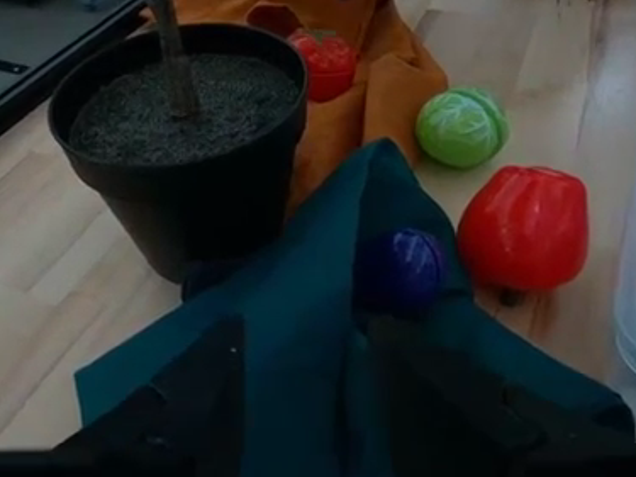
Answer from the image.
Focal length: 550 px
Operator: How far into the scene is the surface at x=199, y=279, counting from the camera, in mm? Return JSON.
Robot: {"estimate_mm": 268}
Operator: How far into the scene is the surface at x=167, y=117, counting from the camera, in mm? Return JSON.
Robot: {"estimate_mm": 258}
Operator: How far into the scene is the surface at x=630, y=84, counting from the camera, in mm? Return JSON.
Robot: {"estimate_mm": 419}
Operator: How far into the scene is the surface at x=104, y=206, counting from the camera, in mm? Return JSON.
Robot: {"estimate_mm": 342}
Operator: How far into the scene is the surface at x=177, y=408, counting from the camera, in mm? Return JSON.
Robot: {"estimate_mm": 66}
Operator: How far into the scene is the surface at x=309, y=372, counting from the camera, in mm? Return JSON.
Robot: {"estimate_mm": 197}
